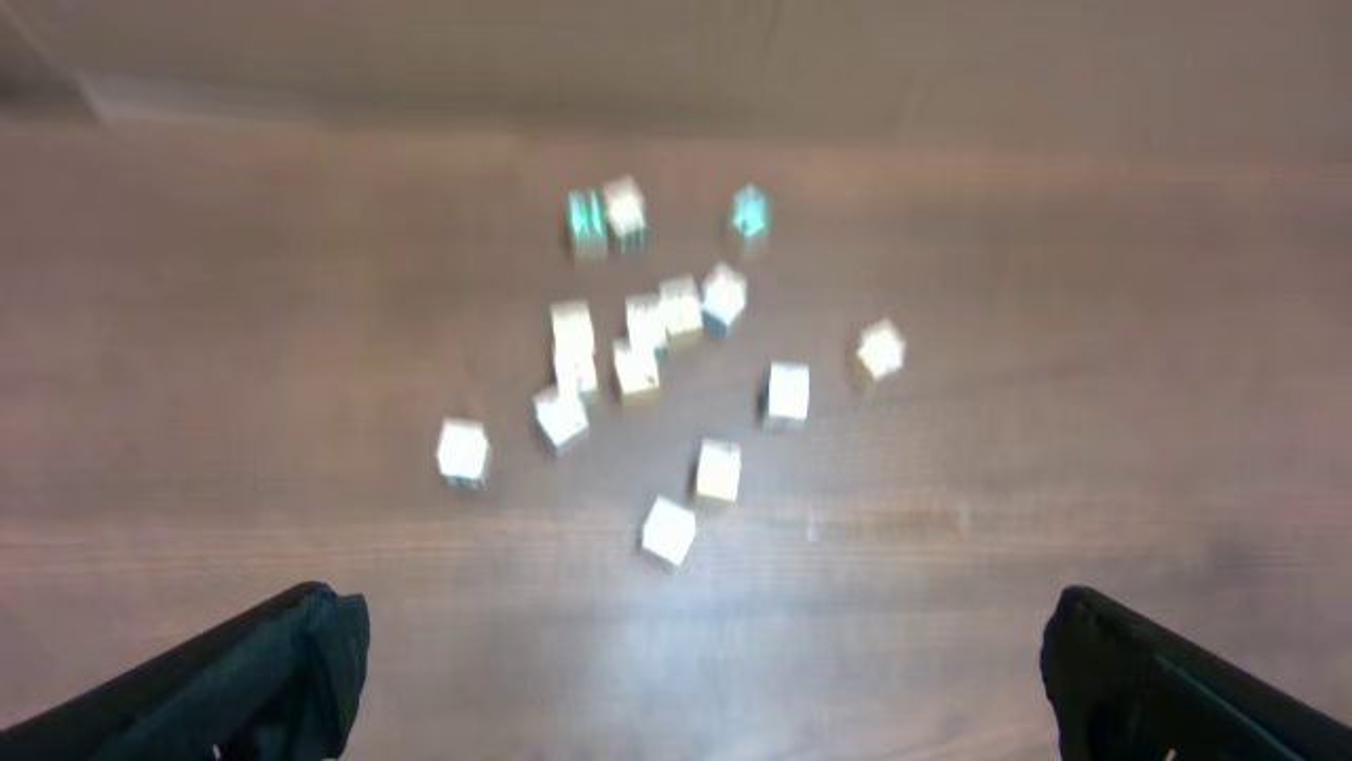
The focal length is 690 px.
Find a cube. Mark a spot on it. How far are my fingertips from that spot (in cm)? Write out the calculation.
Where the fingertips would meet: pixel (671, 624), depth ≈ 9.5 cm
Cube: pixel (461, 447), depth ≈ 48.7 cm
Ahead = object depth − fingertip depth = 48.7 − 9.5 = 39.2 cm
Right of the fingertips ≈ -15.3 cm
Down from the fingertips ≈ 1.2 cm
Straight-line distance = √(ahead² + right² + down²) = √(39.2² + (-15.3)² + 1.2²) = 42.1 cm
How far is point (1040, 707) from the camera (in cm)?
49.1
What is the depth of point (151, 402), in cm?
50.4
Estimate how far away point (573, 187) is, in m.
0.615
